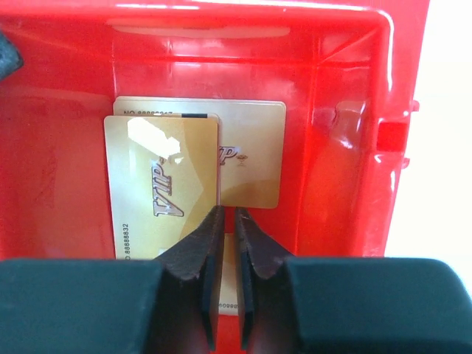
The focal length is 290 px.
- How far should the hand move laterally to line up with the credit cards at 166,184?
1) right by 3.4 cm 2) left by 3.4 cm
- 2)
